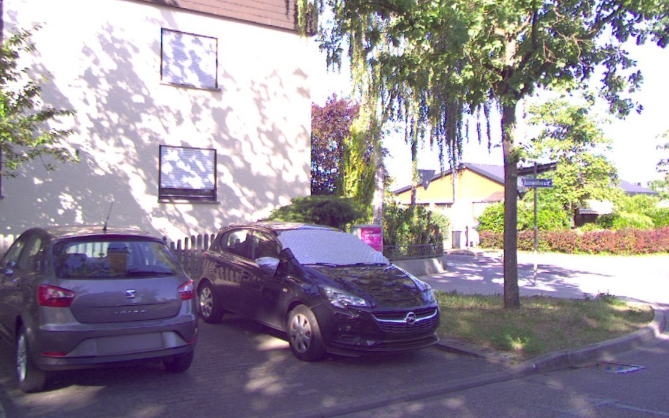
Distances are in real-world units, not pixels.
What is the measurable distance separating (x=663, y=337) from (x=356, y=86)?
30.6 feet

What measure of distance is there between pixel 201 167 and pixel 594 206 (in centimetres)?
3058

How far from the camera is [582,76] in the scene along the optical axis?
10567 mm

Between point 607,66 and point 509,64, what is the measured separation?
6.27 feet

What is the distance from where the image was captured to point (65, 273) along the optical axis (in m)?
4.92

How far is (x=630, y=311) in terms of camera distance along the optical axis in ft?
34.2

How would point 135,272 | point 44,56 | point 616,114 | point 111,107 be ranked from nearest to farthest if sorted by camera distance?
1. point 135,272
2. point 616,114
3. point 44,56
4. point 111,107

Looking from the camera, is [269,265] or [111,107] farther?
[111,107]

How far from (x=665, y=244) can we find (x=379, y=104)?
64.9ft

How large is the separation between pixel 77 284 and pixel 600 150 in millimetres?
32334

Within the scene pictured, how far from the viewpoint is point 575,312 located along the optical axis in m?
9.50

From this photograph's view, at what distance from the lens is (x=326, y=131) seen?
2455 cm

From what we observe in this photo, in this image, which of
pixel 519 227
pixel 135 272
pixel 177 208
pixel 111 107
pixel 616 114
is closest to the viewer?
pixel 135 272

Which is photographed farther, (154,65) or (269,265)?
(154,65)

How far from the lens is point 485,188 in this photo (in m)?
37.2

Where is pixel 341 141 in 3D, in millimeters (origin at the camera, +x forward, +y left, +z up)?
(22343, -183, 2448)

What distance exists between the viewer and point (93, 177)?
1285cm

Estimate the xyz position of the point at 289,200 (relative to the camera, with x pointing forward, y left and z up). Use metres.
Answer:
(14.60, 1.15, 0.20)

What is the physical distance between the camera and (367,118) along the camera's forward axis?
1517 cm

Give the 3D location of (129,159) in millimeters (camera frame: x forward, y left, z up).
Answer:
(13380, 4830, 1115)

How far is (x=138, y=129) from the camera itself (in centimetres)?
1348

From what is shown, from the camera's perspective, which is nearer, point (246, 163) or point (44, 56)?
point (44, 56)

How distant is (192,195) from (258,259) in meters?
7.80
